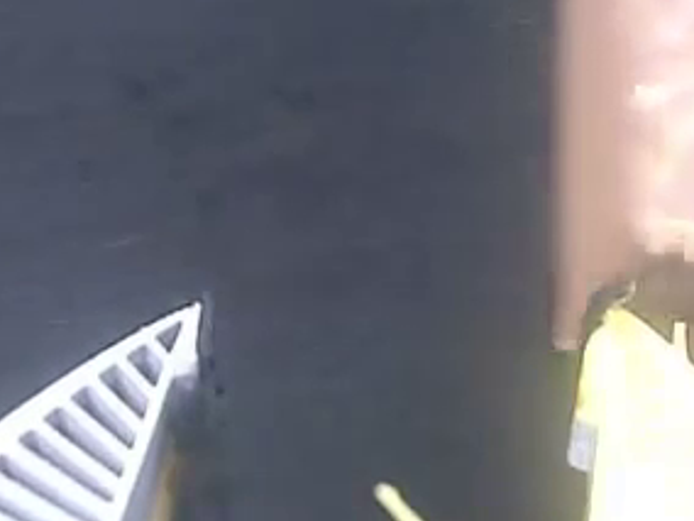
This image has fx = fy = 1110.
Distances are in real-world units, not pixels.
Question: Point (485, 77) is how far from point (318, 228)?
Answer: Estimated: 63 mm.

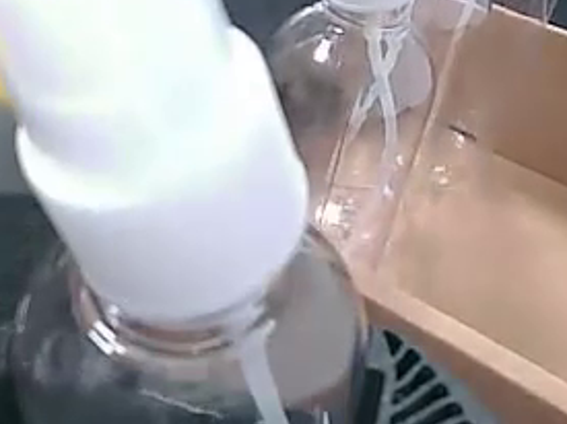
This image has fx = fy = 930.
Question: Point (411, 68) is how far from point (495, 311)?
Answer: Estimated: 97 mm.

